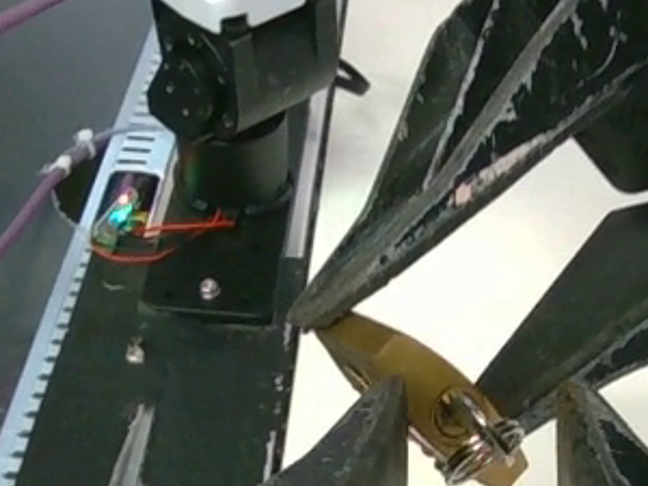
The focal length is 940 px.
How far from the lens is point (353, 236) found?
0.190 m

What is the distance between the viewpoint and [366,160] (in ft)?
2.017

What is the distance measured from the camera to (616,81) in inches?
5.86

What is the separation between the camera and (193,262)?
537 millimetres

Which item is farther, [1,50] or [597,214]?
[1,50]

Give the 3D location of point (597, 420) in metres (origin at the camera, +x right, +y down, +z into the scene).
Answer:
(0.035, 0.023, 0.116)

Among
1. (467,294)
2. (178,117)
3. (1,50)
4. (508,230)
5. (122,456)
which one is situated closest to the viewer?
(122,456)

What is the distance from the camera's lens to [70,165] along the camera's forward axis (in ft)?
1.930

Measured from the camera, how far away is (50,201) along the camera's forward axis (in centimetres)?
57.5

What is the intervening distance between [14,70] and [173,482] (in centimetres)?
33.1

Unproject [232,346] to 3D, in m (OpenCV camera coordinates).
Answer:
(-0.046, 0.055, 0.507)

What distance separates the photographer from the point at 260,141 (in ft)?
1.731

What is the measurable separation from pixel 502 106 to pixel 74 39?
573mm

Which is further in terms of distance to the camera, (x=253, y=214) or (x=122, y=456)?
(x=253, y=214)

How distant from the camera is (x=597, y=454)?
10.3cm

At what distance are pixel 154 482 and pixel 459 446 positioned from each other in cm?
32.5

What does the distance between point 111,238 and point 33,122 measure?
0.117m

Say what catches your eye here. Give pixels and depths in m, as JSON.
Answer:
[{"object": "key", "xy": [465, 430], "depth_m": 0.153}]
